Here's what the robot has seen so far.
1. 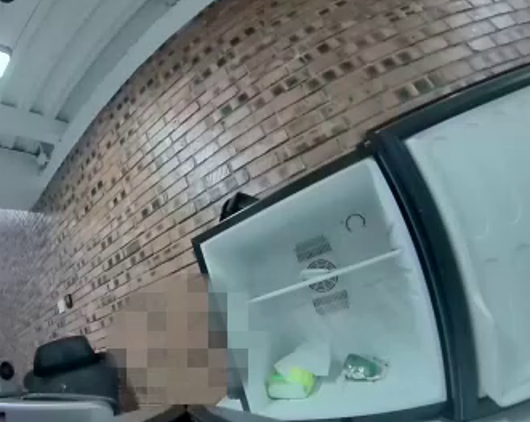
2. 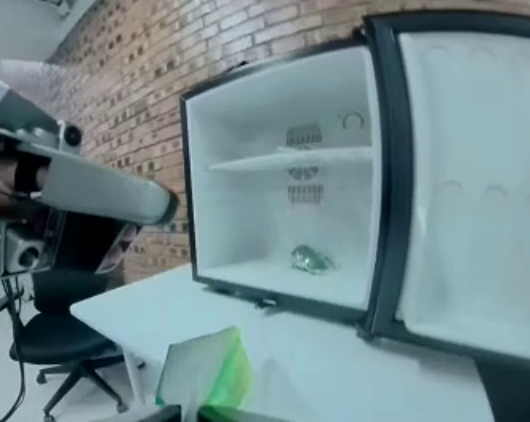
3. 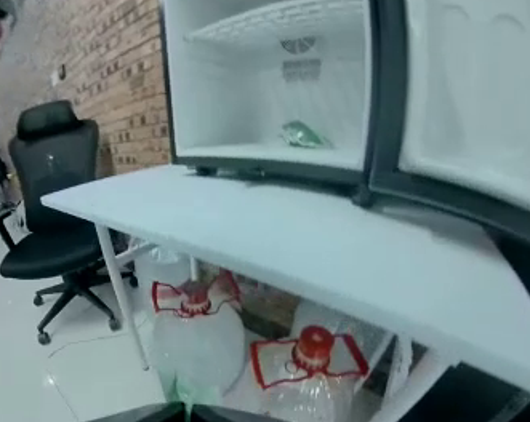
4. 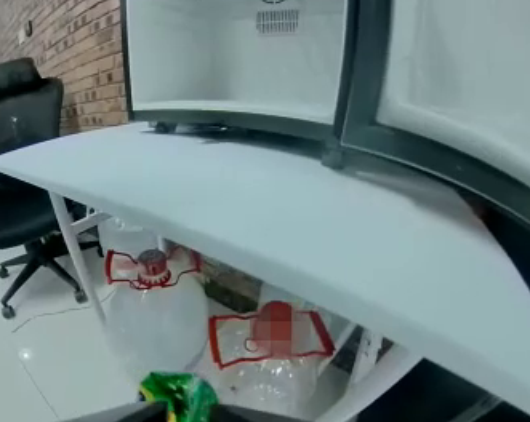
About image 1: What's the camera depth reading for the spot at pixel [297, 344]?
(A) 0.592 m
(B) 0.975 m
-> A
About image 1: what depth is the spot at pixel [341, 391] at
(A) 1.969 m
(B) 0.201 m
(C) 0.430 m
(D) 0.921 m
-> C
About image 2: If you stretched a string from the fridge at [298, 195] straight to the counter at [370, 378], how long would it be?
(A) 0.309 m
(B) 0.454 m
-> B
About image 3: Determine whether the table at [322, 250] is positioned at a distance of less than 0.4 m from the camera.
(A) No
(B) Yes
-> B
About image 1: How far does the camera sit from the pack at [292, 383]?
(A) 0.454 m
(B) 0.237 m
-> A
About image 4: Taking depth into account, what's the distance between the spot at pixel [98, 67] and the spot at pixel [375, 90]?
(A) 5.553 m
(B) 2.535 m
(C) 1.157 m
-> C
